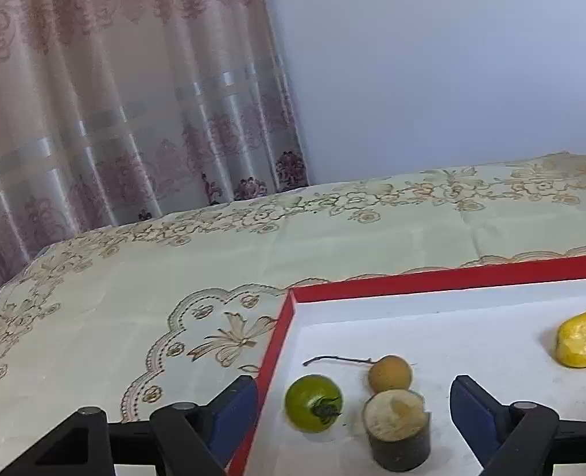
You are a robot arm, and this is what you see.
Question: Along the viewing direction, how far away is the stub at <398, 430>? (Unit: cm) Round it. Just the number.
Answer: 19

Question: What distance is pixel <260, 457> from the camera at? (Unit: cm) Round it. Just the number.
Answer: 22

Question: Compute the depth of the patterned tablecloth at <101, 301> in camera coordinates. (Unit: cm) Round it. Just the number.
Answer: 46

Question: Give me the depth of pixel <508, 426>. (Unit: cm) Round it. Just the number.
Answer: 9

